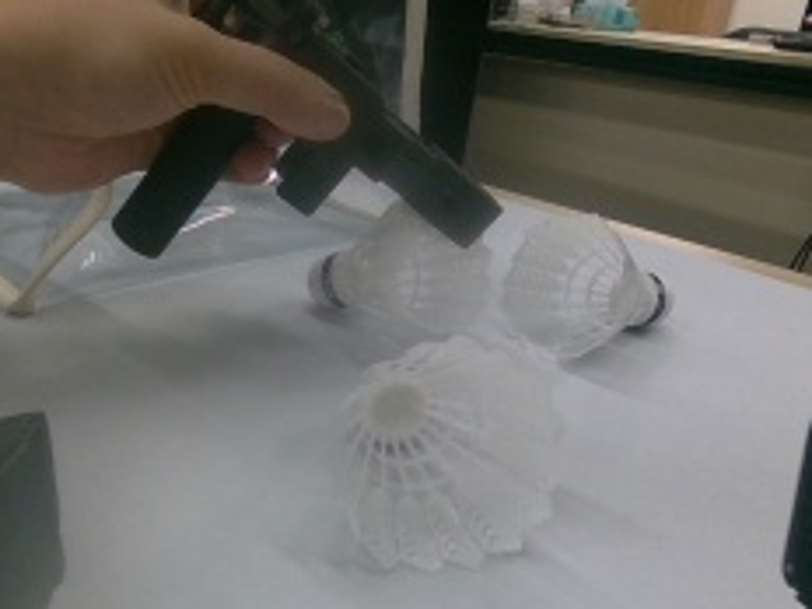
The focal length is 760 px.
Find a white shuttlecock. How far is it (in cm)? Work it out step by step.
Pixel: (579, 288)
Endpoints: (527, 338), (625, 248)
Size in pixels = √((625 − 527)² + (338 − 248)²) = 133 px
Physical size ≈ 5.6 cm
Depth = focal length × physical size / size in pixels = 760 × 5.6 / 133 = 32.0 cm
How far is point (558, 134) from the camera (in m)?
1.649
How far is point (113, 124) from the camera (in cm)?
24.9
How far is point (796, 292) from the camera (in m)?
0.413
